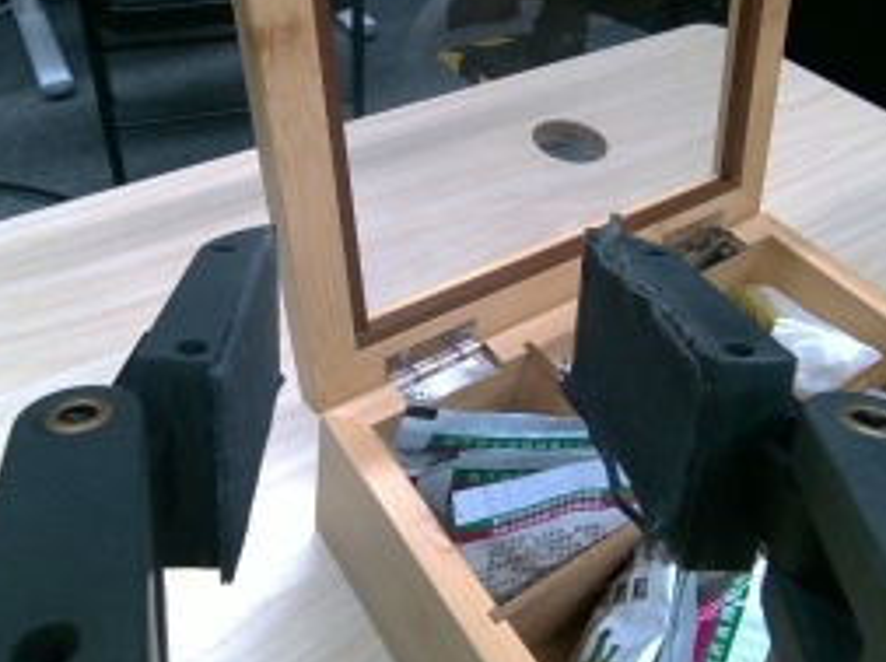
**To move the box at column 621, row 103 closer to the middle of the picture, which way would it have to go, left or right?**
Left

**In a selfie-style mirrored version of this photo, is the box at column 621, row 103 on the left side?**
Yes

